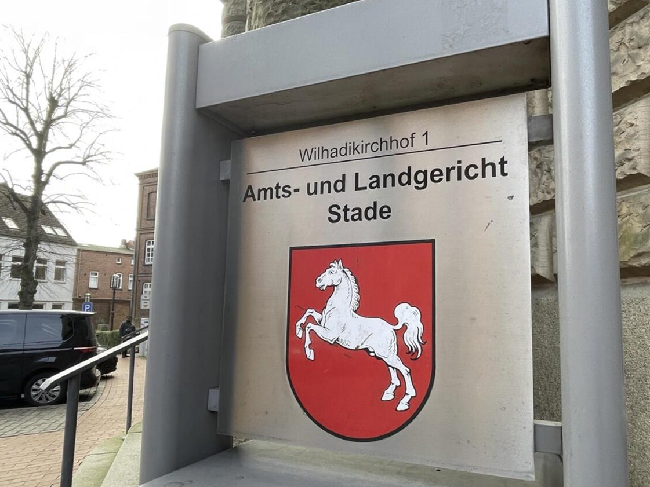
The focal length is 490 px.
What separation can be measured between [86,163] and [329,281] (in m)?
19.6

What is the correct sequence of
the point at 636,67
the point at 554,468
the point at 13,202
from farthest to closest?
the point at 13,202
the point at 636,67
the point at 554,468

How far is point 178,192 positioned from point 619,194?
1578 millimetres

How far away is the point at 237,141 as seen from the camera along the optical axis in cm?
176

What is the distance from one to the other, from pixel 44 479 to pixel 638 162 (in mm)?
6057

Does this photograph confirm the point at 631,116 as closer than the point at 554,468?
No

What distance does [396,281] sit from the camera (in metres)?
1.39

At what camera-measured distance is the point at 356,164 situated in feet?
5.01

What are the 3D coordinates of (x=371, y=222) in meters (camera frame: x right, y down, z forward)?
(0.14, -0.06, 1.47)

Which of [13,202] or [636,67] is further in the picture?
[13,202]

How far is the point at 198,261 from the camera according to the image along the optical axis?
5.28 ft

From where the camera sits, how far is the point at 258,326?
162cm

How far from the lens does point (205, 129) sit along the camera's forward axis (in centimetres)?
168

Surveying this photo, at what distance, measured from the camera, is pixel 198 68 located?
165 cm

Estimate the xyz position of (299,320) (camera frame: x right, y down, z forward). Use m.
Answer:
(-0.07, 0.24, 1.54)

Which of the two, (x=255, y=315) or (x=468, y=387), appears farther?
(x=255, y=315)

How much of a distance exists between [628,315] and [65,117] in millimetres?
20834

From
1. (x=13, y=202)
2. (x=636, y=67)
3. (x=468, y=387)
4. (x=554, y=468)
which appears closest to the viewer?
(x=468, y=387)

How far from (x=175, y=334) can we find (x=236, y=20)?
2.52 m

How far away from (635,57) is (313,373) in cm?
164

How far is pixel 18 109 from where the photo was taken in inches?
732

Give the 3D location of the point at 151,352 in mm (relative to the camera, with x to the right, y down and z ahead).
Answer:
(-525, 337, 1544)

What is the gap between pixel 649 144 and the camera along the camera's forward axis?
1695mm
